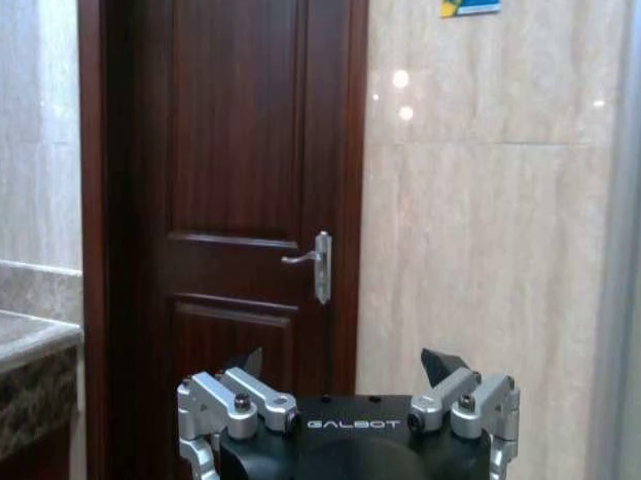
In this picture, how far from the camera is the spot at pixel (181, 48), in mm? Write numbers in words.
Nine hundred seventy-one millimetres.
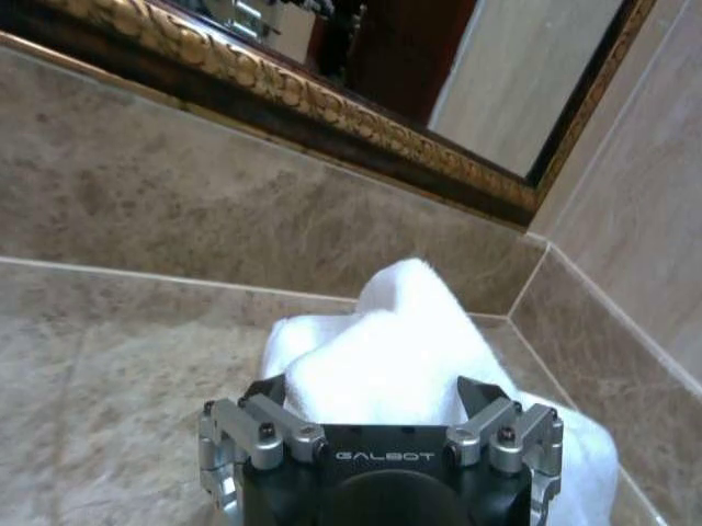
In this picture, how far from the camera is the spot at pixel (621, 130), in mm? Write numbers in words.
Four hundred eighty-seven millimetres.
